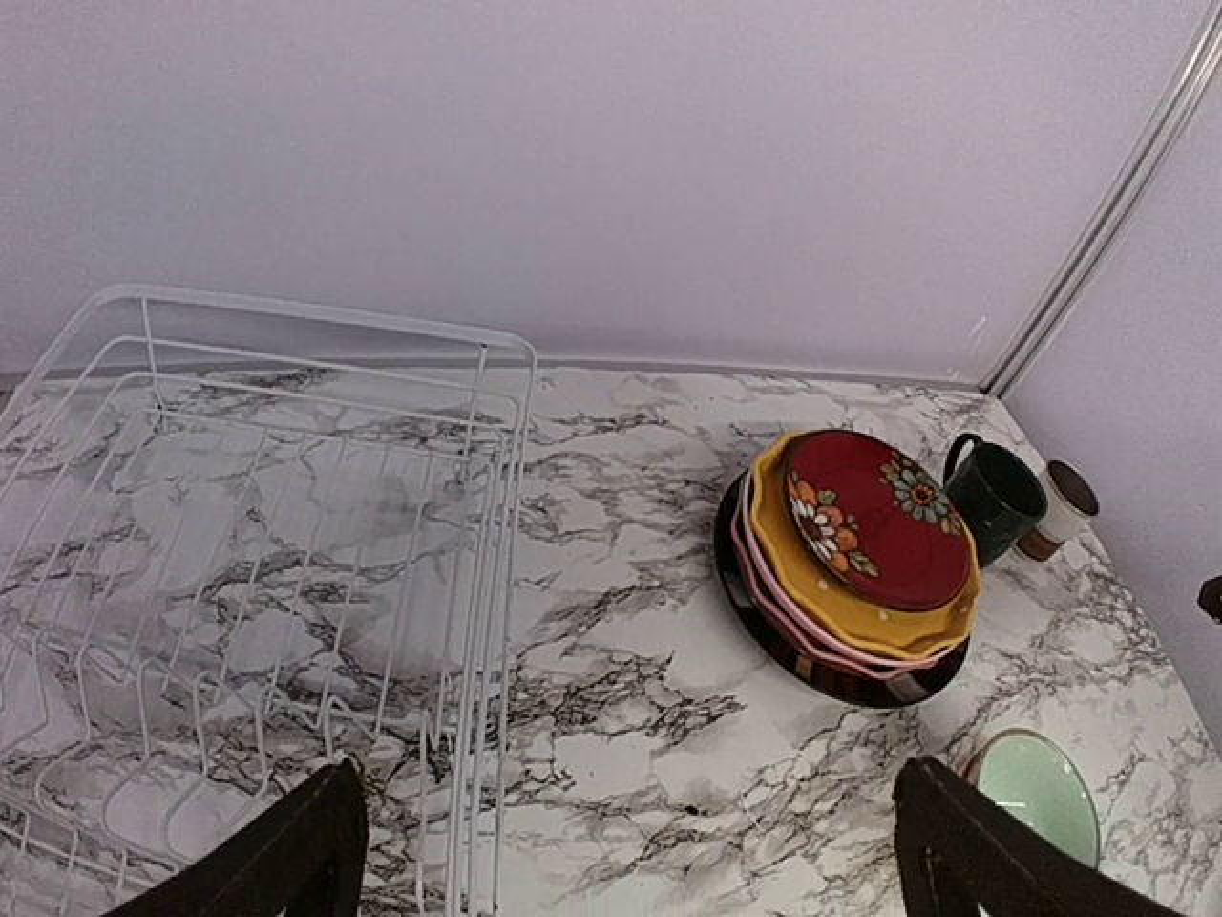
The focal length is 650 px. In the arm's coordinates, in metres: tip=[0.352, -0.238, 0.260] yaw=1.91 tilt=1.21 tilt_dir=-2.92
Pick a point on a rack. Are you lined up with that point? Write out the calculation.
Rack: pixel (260, 516)
Going straight down, the gripper lands: below the image
Error right in the image ≈ -0.181 m
Error up in the image ≈ 0.220 m
Image right, in the arm's axes = (cos(yaw), sin(yaw)) = (cos(1.91), sin(1.91)) = (-0.333, 0.943)
Image up, in the arm's axes = (-sin(yaw), cos(yaw)) = (-0.943, -0.333)
Move = error right × image right + error up × image up = -0.181 × (-0.333, 0.943) + 0.220 × (-0.943, -0.333) = (-0.147, -0.244) m
Goal = tip + move = (0.352, -0.238) + (-0.147, -0.244) = (0.205, -0.482) m
Length of the move = √((-0.147)² + (-0.244)²) = 0.285 m
Lined up (within 0.02 m)? 0.285 ≥ 0.02, so no
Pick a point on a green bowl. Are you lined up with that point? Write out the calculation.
Green bowl: pixel (1020, 768)
Going straight down, the gripper lands: below the image
Error right in the image ≈ 0.329 m
Error up in the image ≈ 0.072 m
Image right, in the arm's axes = (cos(yaw), sin(yaw)) = (cos(1.91), sin(1.91)) = (-0.333, 0.943)
Image up, in the arm's axes = (-sin(yaw), cos(yaw)) = (-0.943, -0.333)
Move = error right × image right + error up × image up = 0.329 × (-0.333, 0.943) + 0.072 × (-0.943, -0.333) = (-0.177, 0.286) m
Goal = tip + move = (0.352, -0.238) + (-0.177, 0.286) = (0.175, 0.048) m
Length of the move = √((-0.177)² + 0.286²) = 0.336 m
Lined up (within 0.02 m)? 0.336 ≥ 0.02, so no
